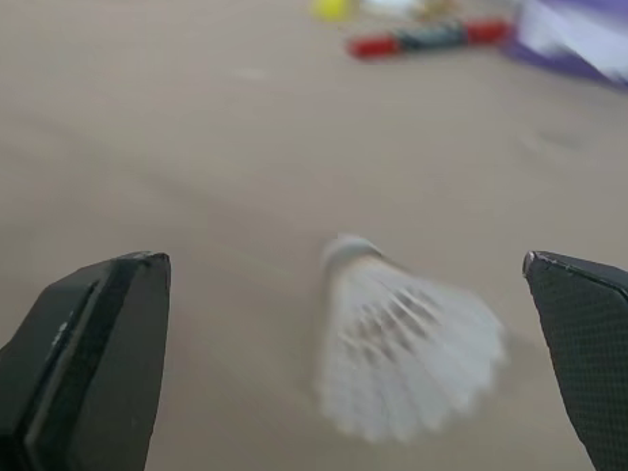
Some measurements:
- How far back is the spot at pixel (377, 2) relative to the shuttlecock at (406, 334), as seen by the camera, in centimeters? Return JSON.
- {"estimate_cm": 28}
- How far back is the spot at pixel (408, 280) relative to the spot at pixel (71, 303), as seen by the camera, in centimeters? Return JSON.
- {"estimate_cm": 17}
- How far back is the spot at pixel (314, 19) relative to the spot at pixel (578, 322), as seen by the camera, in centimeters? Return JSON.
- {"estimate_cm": 41}
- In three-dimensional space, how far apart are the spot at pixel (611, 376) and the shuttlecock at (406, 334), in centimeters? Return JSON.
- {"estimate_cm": 14}
